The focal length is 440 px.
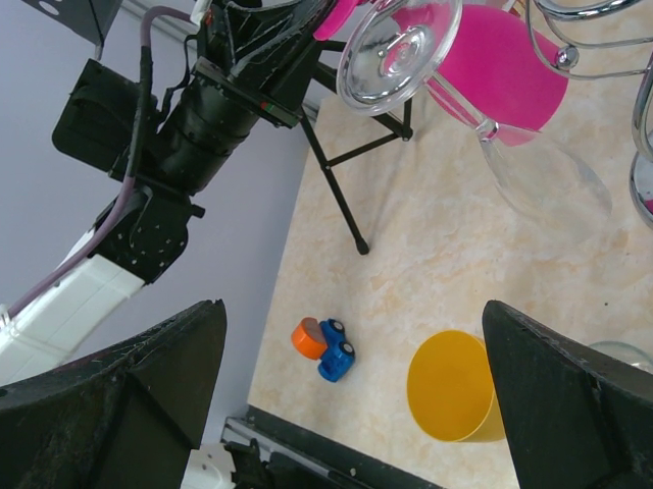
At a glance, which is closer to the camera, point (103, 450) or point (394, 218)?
point (103, 450)

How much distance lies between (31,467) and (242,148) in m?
0.98

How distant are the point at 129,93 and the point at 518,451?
382mm

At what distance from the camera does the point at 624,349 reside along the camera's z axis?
0.28 m

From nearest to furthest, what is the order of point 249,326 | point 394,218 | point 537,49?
1. point 537,49
2. point 394,218
3. point 249,326

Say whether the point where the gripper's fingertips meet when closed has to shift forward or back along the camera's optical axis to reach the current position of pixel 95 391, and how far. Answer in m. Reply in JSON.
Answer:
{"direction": "back", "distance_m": 0.069}

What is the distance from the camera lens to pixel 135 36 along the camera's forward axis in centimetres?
89.2

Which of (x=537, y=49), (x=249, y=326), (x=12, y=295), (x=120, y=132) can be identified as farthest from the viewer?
(x=249, y=326)

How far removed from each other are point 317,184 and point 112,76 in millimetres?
590

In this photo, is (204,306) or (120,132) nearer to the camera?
(204,306)

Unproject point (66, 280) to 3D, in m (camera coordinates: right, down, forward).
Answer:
(-0.213, 0.030, 0.379)

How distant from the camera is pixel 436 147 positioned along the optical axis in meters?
0.67

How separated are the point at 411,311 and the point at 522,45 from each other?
388 mm

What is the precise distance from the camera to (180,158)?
36.9 cm

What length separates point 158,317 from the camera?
2.847 ft

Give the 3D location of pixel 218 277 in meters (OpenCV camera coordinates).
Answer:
(-0.221, 0.069, 0.940)

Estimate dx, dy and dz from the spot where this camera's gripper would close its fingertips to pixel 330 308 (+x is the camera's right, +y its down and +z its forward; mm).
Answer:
(-1, 88, 613)

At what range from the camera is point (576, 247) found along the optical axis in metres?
0.44

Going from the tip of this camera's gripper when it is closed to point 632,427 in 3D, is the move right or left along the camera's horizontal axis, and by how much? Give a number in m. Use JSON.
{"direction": "right", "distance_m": 0.039}

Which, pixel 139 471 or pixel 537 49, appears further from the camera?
pixel 537 49

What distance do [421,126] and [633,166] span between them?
0.36 m

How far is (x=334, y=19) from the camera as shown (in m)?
0.27

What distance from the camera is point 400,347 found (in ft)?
1.96

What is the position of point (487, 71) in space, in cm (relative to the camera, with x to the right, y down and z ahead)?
(10.9, -11.7, 29.0)

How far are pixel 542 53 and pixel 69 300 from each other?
40.8cm

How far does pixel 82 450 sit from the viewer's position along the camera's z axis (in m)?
0.07

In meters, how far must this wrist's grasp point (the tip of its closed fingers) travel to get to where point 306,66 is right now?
0.21
